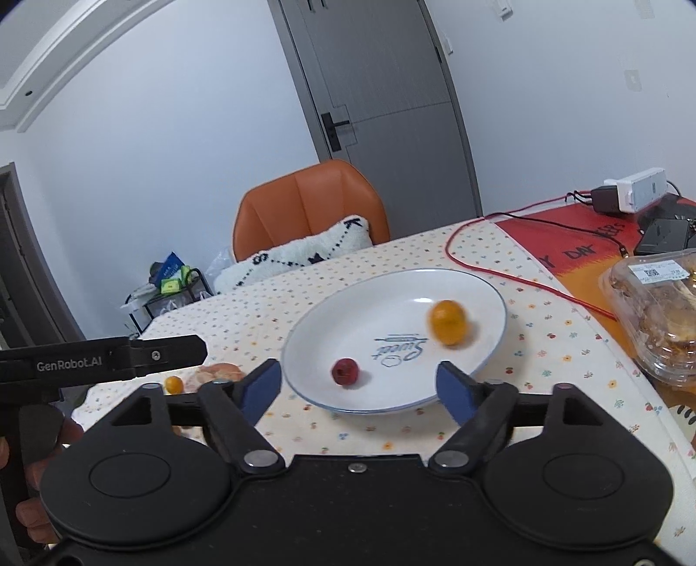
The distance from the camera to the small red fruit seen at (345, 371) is eleven inches.
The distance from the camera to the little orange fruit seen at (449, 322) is eleven inches.
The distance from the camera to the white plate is fourteen inches.
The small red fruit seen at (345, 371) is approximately one inch in width.
